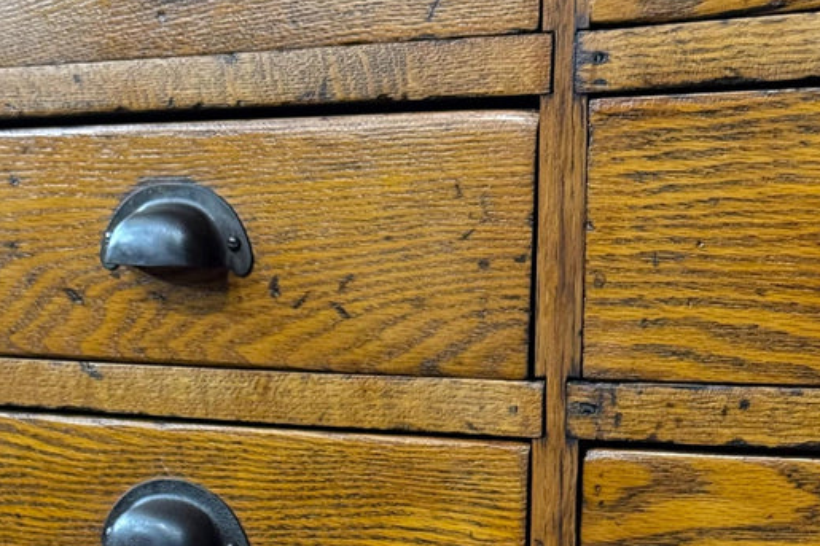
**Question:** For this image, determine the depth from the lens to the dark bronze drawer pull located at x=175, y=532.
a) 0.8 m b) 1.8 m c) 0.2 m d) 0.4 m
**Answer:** b

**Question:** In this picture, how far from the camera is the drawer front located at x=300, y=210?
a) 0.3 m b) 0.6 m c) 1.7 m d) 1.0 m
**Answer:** c

